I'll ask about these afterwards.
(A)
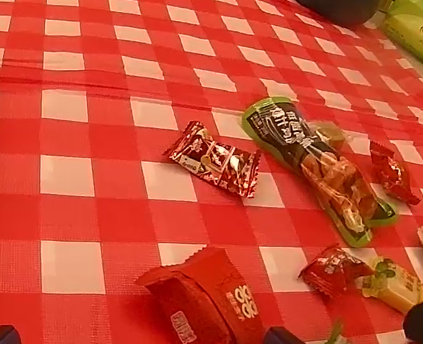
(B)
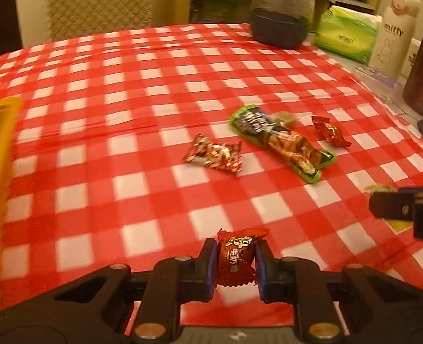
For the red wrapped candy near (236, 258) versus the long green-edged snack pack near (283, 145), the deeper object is the long green-edged snack pack.
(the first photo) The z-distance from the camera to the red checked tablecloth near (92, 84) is 0.296 m.
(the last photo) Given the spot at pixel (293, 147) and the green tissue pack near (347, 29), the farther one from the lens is the green tissue pack near (347, 29).
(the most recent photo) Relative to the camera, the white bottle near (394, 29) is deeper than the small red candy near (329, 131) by 0.101 m.
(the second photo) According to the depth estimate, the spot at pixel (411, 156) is 0.315 m from the camera.
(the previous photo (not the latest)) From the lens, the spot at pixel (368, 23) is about 0.605 m away.
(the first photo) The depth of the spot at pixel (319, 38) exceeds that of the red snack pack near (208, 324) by 0.317 m.
